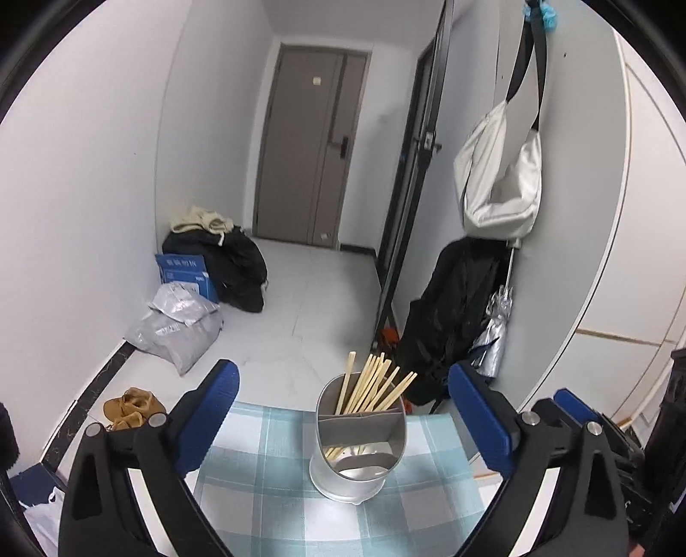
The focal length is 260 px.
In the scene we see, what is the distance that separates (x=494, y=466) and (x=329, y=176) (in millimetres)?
2486

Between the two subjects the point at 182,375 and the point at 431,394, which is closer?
the point at 431,394

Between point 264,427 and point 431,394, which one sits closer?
point 264,427

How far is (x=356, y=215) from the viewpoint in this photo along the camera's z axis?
2442 millimetres

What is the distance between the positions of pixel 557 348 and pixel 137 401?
1136mm

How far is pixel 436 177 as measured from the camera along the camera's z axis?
1.02 m

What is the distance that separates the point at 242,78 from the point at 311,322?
1.86 meters

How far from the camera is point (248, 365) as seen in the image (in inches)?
41.61

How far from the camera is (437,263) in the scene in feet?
2.24

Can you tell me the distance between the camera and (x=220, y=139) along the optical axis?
1452 mm

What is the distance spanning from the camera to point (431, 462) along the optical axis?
36.8cm

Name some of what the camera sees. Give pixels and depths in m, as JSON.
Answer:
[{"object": "black coat", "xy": [454, 325], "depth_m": 0.525}, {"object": "white bag", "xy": [497, 180], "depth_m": 0.460}, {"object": "blue box", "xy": [185, 269], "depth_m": 1.114}, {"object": "folded umbrella", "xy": [492, 334], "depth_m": 0.477}, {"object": "blue checked cloth", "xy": [266, 492], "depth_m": 0.286}, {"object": "metal utensil holder", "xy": [360, 446], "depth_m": 0.311}]

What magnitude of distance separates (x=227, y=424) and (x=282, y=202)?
2.32 metres

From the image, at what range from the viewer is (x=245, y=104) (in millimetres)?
1635

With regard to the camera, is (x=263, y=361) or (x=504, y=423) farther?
(x=263, y=361)

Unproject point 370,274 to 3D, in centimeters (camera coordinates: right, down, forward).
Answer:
(23.3, -15.2, 218.3)

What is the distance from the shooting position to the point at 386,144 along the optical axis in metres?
2.10

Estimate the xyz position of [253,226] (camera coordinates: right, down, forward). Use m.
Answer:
(-0.892, -0.659, 2.486)
